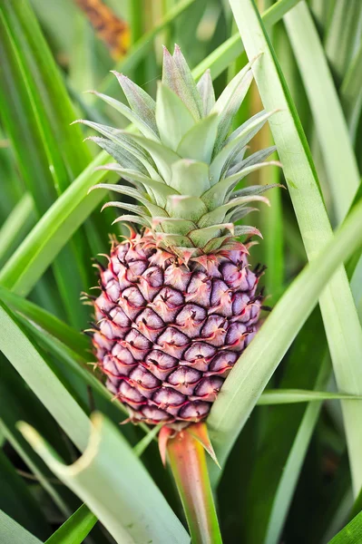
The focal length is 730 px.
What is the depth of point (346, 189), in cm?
54.9
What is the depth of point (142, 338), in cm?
46.8
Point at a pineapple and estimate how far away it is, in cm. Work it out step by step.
Position in the image: (180, 247)
Endpoints: (166, 423), (180, 51)
Span in pixels = sqrt((180 - 166)^2 + (423 - 51)^2) = 372 px
True span ≈ 24.0 cm
Depth = focal length * true span / span in pixels = 730 * 24.0 / 372 = 47.1 cm
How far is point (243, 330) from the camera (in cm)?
47.5
